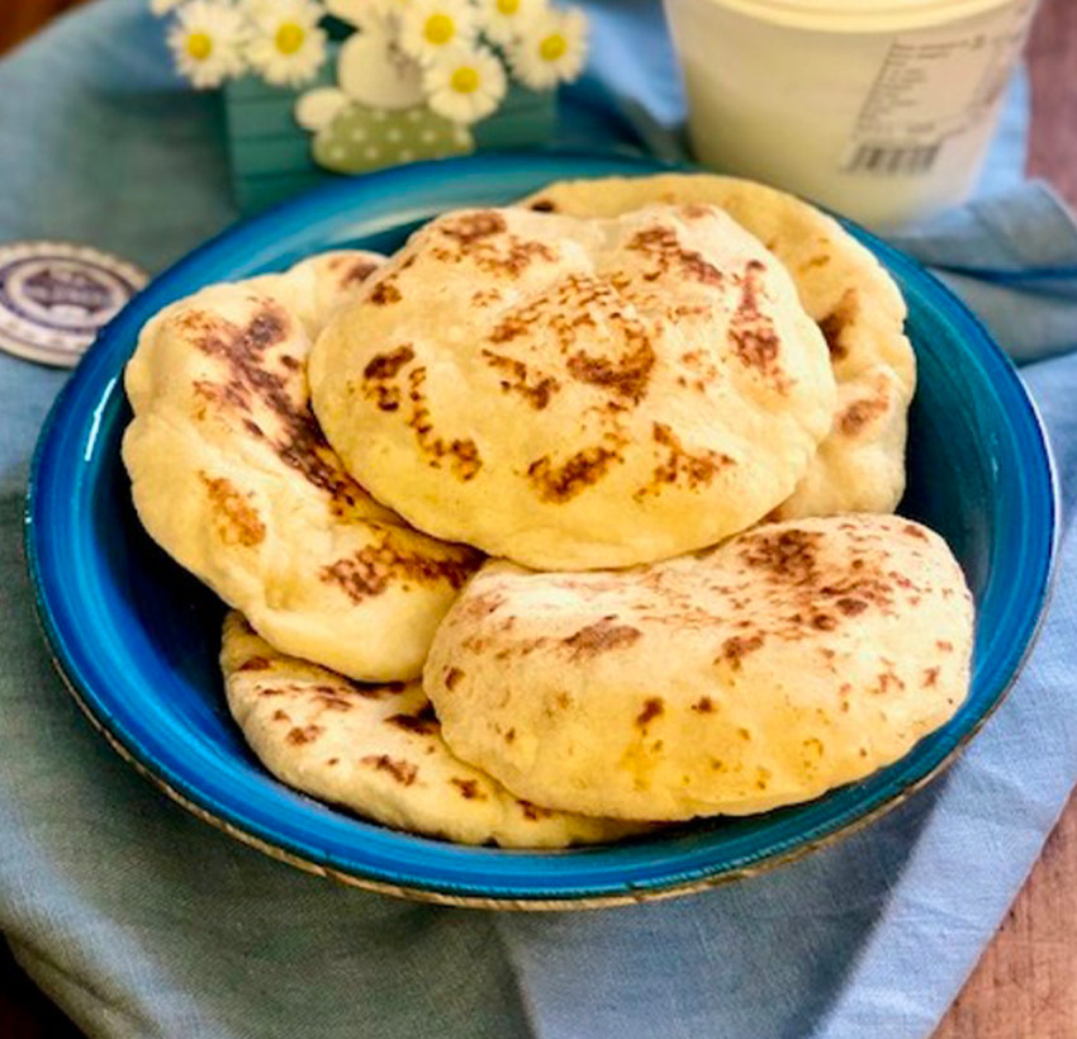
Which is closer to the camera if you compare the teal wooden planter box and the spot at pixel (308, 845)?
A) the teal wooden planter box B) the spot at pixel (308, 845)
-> B) the spot at pixel (308, 845)
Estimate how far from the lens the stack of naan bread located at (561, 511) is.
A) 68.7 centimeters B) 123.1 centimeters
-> A) 68.7 centimeters
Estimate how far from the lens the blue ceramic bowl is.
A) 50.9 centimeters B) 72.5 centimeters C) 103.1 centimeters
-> B) 72.5 centimeters
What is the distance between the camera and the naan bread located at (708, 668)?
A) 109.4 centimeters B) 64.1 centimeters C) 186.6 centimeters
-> B) 64.1 centimeters
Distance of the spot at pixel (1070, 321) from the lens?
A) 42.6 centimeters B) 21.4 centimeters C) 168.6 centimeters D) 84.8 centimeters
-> D) 84.8 centimeters
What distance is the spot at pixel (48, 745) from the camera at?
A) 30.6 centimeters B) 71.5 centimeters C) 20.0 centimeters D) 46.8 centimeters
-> B) 71.5 centimeters
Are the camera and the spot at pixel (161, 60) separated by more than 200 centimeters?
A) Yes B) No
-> B) No
